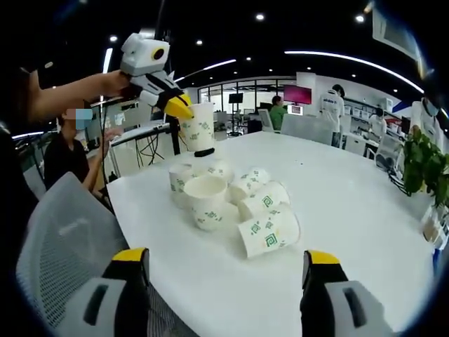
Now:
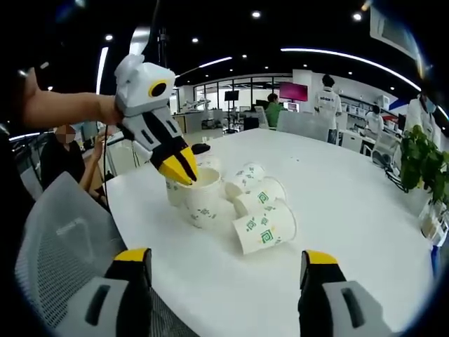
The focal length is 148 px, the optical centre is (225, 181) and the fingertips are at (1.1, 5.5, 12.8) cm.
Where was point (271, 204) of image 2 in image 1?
[275, 208]
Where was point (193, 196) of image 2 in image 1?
[199, 199]
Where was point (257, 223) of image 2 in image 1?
[261, 227]
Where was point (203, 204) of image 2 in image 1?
[209, 207]
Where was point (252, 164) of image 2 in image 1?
[257, 168]
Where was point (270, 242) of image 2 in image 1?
[274, 246]
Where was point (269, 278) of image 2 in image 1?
[271, 280]
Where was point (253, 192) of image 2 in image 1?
[258, 195]
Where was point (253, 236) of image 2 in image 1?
[258, 240]
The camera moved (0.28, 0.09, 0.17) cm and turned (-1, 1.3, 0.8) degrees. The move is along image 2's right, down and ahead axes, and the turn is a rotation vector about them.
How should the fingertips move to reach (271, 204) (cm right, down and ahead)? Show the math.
Match in image 1: (275, 208)
Lens distortion: small
With the camera's turn undone = (275, 208) rotated by (1, -1.3, -0.8) degrees = (271, 204)
Shift in x = 271 − 271 = 0 px, too small to triangulate
Depth by eye ≈ 22.1 cm
Right of the camera ≈ 7.1 cm
Down from the camera ≈ 3.6 cm
Offset = (right, down, depth) − fingertips = (7.1, 3.6, 22.1) − (1.1, 5.5, 12.8) = (6.0, -1.9, 9.3) cm
Would the fingertips close on that exact spot? no
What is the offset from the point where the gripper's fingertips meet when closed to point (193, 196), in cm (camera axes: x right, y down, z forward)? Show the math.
Match in image 1: (199, 199)
Lens distortion: small
With the camera's turn undone = (199, 199) rotated by (1, -1.3, -0.8) degrees = (196, 197)
Shift in x = 196 − 193 = 3 px, too small to triangulate
Depth by eye ≈ 22.3 cm
Right of the camera = (x − centre x) × depth / focal length = (193 − 225) × 22.3 / 148 = -4.8 cm
Down from the camera = (y − centre y) × depth / focal length = (196 − 181) × 22.3 / 148 = 2.3 cm
Offset = (right, down, depth) − fingertips = (-4.8, 2.3, 22.3) − (1.1, 5.5, 12.8) = (-5.9, -3.2, 9.5) cm
Would the fingertips close on that exact spot? no
